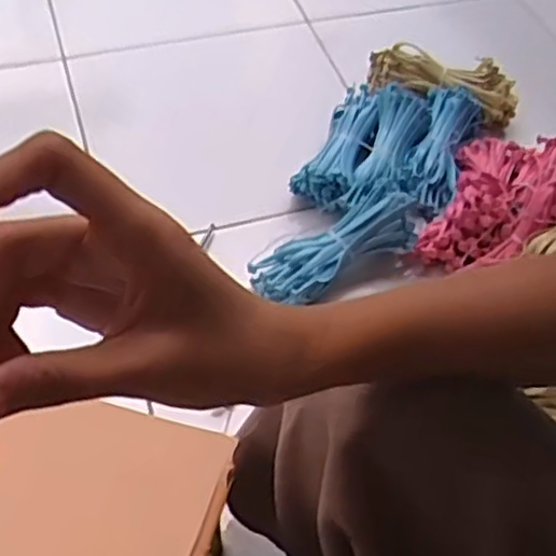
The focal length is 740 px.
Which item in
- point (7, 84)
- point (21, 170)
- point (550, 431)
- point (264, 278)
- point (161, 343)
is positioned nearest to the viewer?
point (21, 170)

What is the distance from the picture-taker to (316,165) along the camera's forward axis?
0.895 meters

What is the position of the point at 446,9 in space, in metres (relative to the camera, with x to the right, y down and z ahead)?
(0.276, -0.440, 1.189)

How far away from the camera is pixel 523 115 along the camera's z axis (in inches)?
55.23

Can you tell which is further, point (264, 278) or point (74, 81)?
point (74, 81)

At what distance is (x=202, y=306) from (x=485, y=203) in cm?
65.5

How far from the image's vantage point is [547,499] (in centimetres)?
36.4

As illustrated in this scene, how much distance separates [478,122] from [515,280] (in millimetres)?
710

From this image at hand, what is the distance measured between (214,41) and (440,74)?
35.6 cm

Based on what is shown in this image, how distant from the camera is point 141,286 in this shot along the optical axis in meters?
0.225

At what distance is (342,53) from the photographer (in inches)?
46.84

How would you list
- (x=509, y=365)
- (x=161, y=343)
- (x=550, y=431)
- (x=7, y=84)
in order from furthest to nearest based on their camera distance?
1. (x=7, y=84)
2. (x=550, y=431)
3. (x=509, y=365)
4. (x=161, y=343)

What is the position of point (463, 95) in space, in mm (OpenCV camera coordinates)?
(251, -247, 985)

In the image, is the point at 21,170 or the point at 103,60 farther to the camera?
the point at 103,60

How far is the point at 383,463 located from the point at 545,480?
83mm

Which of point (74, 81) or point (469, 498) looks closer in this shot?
point (469, 498)

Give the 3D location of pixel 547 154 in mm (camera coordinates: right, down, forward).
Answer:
(326, -149, 881)

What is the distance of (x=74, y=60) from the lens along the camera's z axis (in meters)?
1.101

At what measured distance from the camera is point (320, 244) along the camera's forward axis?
0.842m

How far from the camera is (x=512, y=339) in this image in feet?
1.081

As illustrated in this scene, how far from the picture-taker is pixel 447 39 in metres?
1.254

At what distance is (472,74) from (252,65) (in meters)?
0.358

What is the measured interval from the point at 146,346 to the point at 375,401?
0.484 ft
